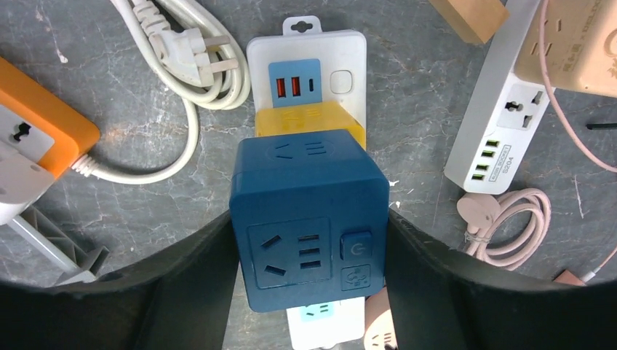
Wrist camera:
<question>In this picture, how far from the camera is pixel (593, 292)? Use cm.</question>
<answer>4.0 centimeters</answer>
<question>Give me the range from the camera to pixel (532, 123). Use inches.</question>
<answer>10.1 inches</answer>
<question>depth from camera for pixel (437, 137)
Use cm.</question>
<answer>28.1 centimeters</answer>
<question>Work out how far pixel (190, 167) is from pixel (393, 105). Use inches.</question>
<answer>6.8 inches</answer>
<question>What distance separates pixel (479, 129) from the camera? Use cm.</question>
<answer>25.8 centimeters</answer>
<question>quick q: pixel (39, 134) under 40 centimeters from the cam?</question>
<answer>yes</answer>
